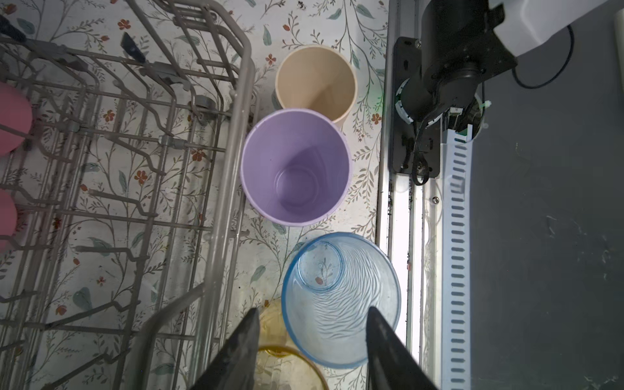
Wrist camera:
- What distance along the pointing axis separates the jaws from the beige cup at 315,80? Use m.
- Roughly 0.212 m ahead of the tips.
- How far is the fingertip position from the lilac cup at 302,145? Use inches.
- Roughly 7.0 in.
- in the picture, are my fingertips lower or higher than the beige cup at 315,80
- In the picture, the fingertips appear lower than the beige cup at 315,80.
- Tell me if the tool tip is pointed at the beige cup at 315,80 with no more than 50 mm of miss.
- No
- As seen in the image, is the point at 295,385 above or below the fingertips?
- In the image, the point at 295,385 is below the fingertips.
